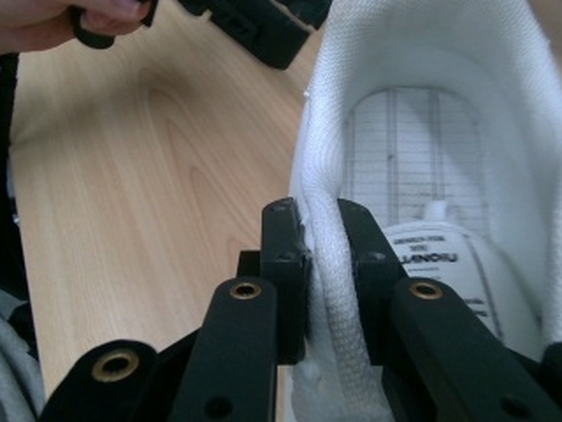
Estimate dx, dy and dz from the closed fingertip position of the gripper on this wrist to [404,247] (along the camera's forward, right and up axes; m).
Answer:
(0.006, 0.030, -0.005)

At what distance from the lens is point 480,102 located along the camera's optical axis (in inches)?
6.46

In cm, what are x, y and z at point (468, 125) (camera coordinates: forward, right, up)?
(17.0, 8.4, 3.8)

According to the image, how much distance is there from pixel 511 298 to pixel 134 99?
0.272 meters

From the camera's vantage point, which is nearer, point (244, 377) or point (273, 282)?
point (244, 377)

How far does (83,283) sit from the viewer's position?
0.739 feet

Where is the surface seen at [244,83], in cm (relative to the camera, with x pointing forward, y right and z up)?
(25.9, -2.4, 8.7)

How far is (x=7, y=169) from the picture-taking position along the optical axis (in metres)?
0.295

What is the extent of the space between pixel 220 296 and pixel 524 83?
0.387 ft

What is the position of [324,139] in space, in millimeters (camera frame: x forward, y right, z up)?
(118, 13, 22)

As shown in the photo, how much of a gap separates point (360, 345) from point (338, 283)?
0.013 m

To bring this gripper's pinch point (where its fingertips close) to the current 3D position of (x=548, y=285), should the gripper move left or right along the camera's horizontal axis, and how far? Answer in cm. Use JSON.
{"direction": "right", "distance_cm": 5.8}

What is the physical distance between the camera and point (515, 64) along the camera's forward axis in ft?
0.413

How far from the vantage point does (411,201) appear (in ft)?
0.559

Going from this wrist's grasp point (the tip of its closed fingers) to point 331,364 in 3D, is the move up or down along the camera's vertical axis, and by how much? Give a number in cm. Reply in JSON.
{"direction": "down", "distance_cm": 2.6}

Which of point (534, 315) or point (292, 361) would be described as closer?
point (292, 361)

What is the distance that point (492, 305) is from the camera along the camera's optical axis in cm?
10.9

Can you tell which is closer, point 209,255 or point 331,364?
point 331,364

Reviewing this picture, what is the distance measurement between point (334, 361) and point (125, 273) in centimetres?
17.2

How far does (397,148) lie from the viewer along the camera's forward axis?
178 millimetres

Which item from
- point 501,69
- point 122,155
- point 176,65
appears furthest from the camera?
point 176,65

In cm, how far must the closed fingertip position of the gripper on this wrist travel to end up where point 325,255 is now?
2.9

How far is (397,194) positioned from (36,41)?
0.215m

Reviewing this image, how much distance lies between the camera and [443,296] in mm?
70

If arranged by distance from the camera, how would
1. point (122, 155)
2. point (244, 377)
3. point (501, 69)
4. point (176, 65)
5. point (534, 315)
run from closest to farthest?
point (244, 377), point (534, 315), point (501, 69), point (122, 155), point (176, 65)

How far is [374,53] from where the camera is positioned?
0.537 feet

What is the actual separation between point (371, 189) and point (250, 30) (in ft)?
0.283
